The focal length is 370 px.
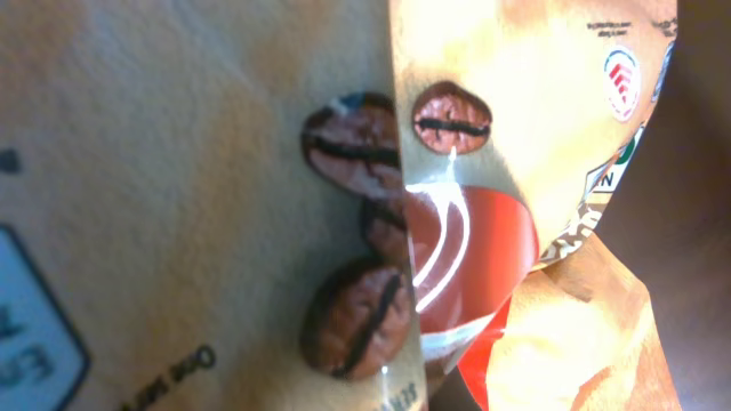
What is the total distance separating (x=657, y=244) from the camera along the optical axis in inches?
13.93

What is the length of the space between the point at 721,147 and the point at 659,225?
9.9cm

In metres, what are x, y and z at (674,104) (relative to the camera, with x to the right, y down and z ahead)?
(0.315, -0.101, 0.370)

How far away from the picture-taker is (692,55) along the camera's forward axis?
14.66 inches

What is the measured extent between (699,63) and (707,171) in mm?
111

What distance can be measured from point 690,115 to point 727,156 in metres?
0.051

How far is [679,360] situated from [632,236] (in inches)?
4.58

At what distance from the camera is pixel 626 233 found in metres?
0.358

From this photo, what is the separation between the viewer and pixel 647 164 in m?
0.366

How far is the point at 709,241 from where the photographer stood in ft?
1.146

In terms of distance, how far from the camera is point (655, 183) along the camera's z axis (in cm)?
36.3

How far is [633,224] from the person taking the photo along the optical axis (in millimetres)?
359

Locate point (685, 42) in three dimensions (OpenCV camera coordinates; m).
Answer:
(0.330, -0.164, 0.375)

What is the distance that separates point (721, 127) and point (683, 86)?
0.053 m

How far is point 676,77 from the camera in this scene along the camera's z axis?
0.373m

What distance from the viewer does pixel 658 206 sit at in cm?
35.9

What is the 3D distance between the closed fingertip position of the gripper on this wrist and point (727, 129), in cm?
45.9

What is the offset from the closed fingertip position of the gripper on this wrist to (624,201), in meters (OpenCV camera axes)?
(0.259, -0.037, 0.269)

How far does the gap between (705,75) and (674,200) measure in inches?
5.17

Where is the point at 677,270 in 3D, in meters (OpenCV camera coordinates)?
(0.300, 0.063, 0.348)
